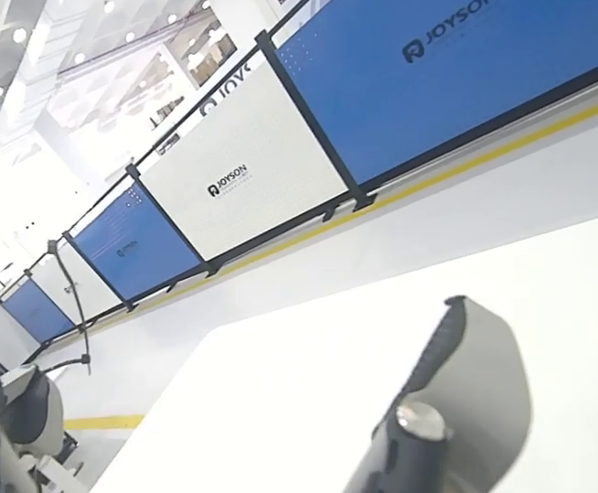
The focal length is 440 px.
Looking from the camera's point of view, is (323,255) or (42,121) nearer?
(323,255)

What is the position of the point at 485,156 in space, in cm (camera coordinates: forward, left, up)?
(225.1, -81.6, 37.9)

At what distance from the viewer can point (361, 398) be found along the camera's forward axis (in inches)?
15.94

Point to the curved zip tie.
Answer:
[85, 359]

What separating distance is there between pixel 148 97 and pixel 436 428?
7072 millimetres

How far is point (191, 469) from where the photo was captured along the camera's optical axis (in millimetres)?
437

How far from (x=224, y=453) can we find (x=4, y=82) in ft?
22.140

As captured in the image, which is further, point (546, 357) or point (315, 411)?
point (315, 411)

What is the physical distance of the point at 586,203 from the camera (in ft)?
5.381

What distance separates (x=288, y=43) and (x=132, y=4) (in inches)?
198.70

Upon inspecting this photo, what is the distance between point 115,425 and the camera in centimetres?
204.2

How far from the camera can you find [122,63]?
6.075 meters

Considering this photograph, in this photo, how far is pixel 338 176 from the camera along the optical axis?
2.588 metres

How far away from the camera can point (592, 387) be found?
0.310 metres

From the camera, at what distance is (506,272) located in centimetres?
45.2

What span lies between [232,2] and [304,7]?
4436 millimetres

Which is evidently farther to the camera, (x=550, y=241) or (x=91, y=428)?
(x=91, y=428)

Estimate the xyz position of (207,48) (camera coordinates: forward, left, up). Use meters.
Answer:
(6.448, 1.396, 2.872)
